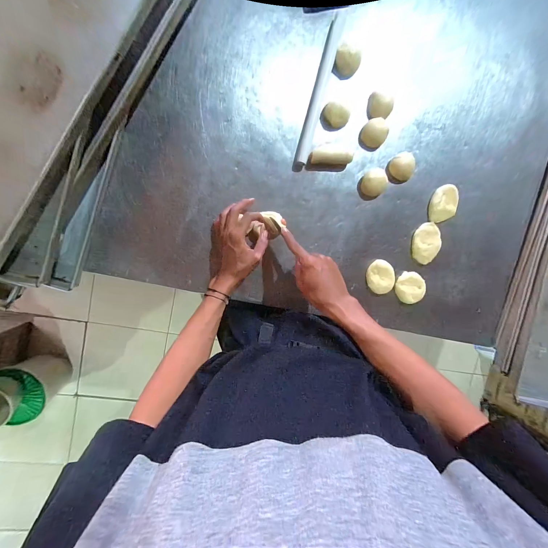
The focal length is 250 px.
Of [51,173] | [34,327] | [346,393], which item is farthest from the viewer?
[34,327]

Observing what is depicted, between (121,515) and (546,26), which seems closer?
(121,515)

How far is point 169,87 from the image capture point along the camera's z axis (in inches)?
18.45

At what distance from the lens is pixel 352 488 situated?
0.639 feet

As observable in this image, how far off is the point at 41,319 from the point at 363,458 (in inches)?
65.06

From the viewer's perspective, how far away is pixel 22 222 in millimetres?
370

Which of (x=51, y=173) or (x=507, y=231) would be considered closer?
(x=51, y=173)

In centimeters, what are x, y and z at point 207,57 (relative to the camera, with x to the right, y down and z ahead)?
(-12.7, -41.4, 47.1)

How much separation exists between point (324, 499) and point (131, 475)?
0.605ft

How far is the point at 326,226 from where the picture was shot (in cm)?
54.5

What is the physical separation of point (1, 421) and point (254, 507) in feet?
4.888

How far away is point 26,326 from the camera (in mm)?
1235

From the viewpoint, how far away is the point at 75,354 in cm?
132.1

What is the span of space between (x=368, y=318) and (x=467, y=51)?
63.1cm

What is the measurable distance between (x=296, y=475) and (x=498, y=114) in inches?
32.05

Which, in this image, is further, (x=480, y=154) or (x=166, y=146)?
(x=480, y=154)

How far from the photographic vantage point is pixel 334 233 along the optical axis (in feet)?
1.808

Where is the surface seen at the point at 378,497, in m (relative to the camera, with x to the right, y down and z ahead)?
(0.078, 0.167, 0.186)

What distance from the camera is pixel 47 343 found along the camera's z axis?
1304mm

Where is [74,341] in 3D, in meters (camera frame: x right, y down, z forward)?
(-1.056, 0.356, 1.318)

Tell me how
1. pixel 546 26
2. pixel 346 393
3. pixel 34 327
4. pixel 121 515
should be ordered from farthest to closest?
pixel 34 327
pixel 546 26
pixel 346 393
pixel 121 515

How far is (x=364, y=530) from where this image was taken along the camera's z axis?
0.170 metres

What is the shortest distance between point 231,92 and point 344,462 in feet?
1.976
